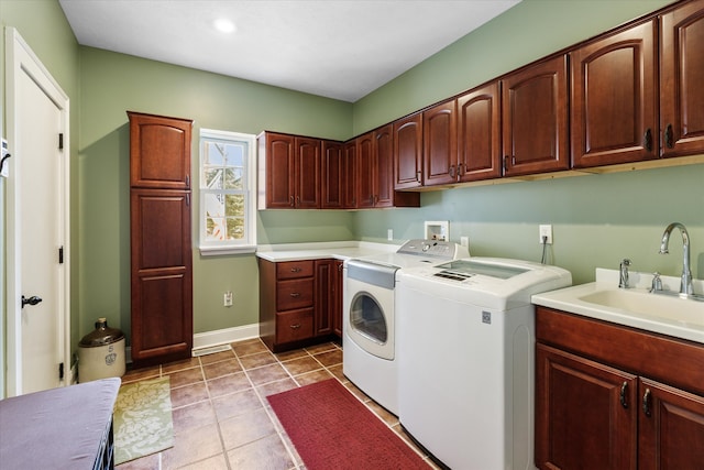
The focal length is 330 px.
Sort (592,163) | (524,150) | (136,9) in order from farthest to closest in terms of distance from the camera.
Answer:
(136,9)
(524,150)
(592,163)

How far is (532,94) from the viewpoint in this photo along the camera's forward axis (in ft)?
6.15

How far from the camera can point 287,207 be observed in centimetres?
348

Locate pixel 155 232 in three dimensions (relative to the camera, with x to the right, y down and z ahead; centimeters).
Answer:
(-171, -2, 288)

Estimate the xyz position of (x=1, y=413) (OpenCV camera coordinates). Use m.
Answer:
(-1.08, 0.55, 1.02)

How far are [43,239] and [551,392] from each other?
2.93m

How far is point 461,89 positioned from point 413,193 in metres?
0.96

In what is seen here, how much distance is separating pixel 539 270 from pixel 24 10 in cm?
302

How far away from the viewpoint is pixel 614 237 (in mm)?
1839

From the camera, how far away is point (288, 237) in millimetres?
3846

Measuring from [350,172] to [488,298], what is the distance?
2.50 meters

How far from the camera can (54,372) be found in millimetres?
2230

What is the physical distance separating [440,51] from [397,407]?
293cm

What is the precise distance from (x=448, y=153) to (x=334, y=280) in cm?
167

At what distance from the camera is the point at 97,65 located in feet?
9.53

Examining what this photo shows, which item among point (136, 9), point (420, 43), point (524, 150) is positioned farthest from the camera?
point (420, 43)

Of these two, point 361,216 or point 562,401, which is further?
point 361,216

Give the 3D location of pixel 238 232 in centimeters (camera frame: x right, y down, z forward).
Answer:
(-125, -2, 364)

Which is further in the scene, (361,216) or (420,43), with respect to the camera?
(361,216)

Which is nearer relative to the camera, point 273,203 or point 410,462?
point 410,462

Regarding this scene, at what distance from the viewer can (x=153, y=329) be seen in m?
2.91

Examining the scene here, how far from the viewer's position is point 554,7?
2.11 metres

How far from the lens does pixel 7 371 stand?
146cm
